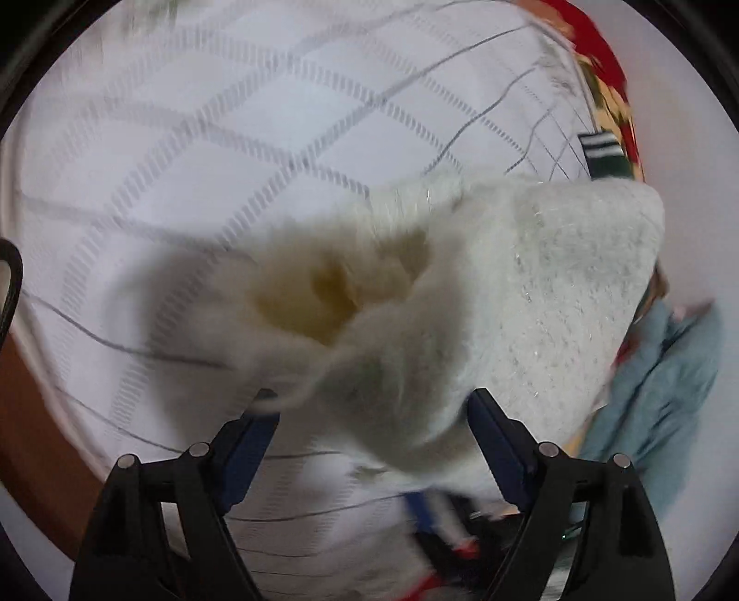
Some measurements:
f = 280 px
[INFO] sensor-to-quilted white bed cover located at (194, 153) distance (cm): 9.2
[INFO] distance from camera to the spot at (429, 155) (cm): 15.2
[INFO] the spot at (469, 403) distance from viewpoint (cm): 10.8
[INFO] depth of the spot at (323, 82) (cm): 11.2
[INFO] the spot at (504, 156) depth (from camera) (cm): 18.7
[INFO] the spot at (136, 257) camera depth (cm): 8.8
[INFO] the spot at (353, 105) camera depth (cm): 12.3
